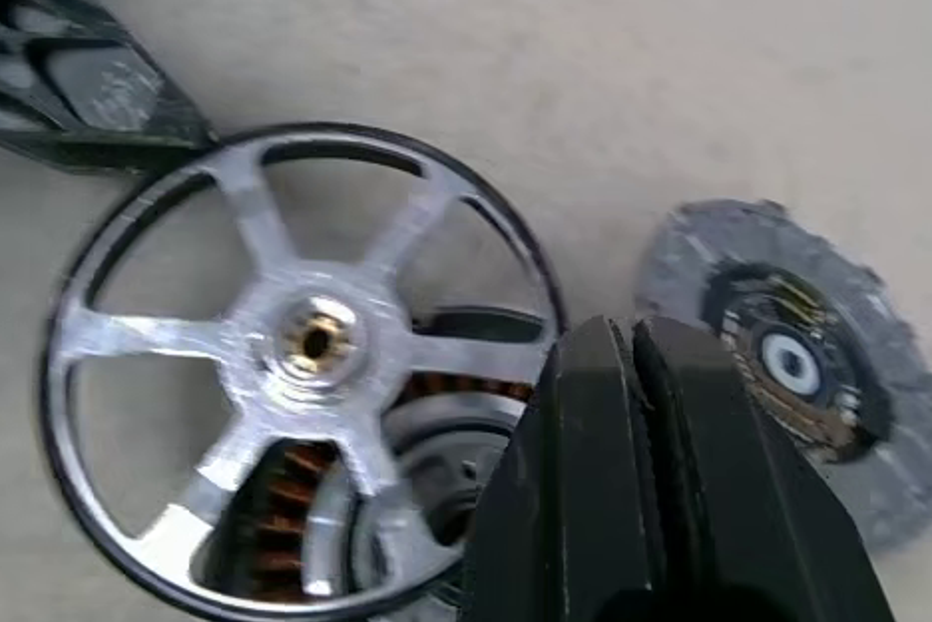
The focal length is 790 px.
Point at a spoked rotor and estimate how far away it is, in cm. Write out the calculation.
Position in the image: (315, 349)
Endpoints: (177, 605), (389, 134)
Apparent size = √((389 - 177)² + (605 - 134)²) = 517 px
Physical size ≈ 7.9 cm
Depth = focal length · physical size / apparent size = 790 · 7.9 / 517 = 12.1 cm
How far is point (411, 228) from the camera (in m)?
0.123
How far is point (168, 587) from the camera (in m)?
0.109
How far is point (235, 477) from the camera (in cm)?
10.5
